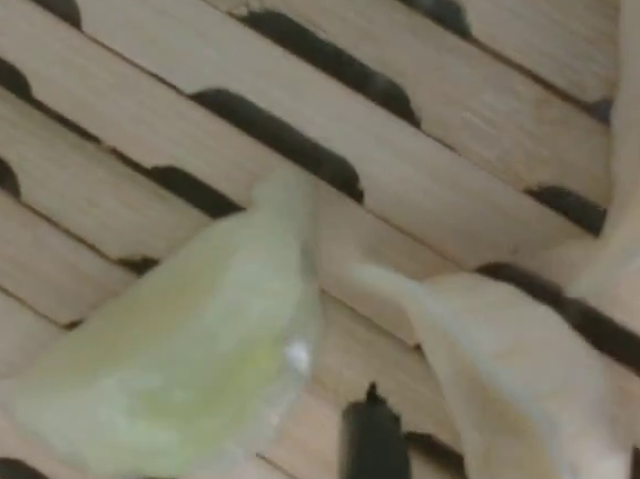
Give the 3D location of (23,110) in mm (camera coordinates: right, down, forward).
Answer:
(-47, -20, 155)

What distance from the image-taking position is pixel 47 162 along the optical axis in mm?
156

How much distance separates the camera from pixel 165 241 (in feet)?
0.51

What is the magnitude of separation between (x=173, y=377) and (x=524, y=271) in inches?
2.13

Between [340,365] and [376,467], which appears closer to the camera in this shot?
[376,467]

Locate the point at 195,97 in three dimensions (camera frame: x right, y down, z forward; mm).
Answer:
(-19, -22, 153)

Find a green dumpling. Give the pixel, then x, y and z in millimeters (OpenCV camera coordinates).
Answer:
(187, 351), at (-19, 17, 148)

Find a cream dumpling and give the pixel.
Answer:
[521,439]

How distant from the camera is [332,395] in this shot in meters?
0.16

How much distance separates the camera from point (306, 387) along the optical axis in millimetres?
161

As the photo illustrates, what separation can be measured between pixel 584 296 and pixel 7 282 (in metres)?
0.09

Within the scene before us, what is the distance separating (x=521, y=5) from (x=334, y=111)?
0.03 metres

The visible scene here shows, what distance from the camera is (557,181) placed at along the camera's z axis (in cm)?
15.2

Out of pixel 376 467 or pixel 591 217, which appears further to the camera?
pixel 591 217

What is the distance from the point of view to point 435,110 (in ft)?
0.50

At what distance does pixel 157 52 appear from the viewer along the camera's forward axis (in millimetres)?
152

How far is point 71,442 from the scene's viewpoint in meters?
0.15
